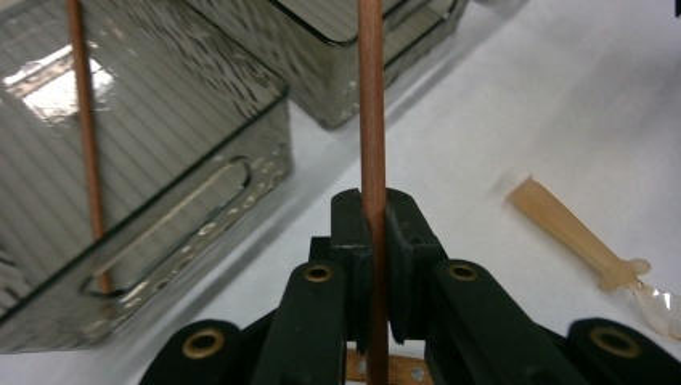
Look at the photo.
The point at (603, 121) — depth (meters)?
About 0.255 meters
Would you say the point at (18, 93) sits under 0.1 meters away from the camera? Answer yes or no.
No
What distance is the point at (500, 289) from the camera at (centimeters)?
About 6.4 centimeters
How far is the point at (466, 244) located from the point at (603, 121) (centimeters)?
About 15.1 centimeters
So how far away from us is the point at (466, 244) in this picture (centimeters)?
About 21.0 centimeters
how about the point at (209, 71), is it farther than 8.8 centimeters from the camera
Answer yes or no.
Yes
